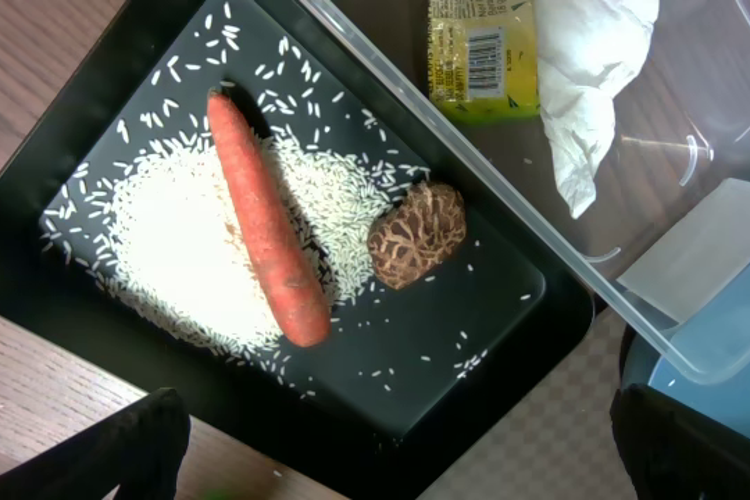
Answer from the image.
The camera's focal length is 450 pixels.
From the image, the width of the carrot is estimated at 24 millimetres.
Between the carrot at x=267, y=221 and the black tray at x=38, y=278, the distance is 123 millimetres.
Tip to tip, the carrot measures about 134 millimetres.
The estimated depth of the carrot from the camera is 222 millimetres.
